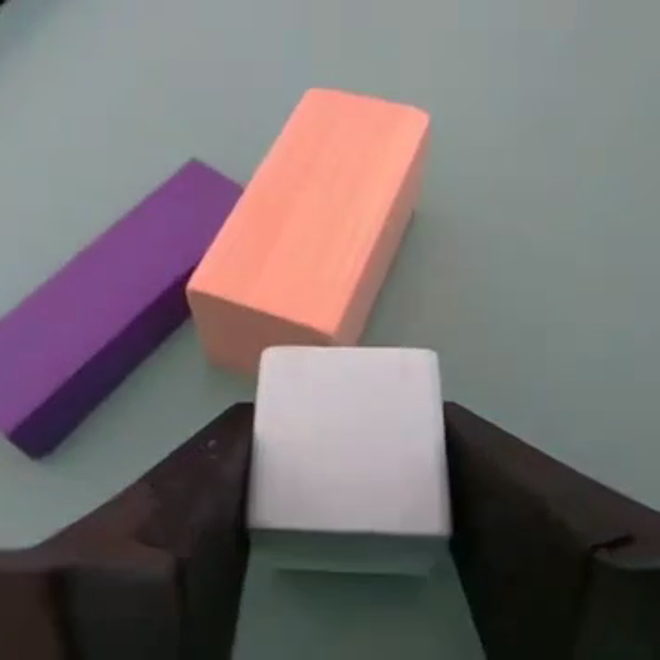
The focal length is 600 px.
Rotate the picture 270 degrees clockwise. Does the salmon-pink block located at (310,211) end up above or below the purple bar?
Above.
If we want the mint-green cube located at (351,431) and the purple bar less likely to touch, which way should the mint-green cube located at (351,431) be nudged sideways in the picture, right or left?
Right.
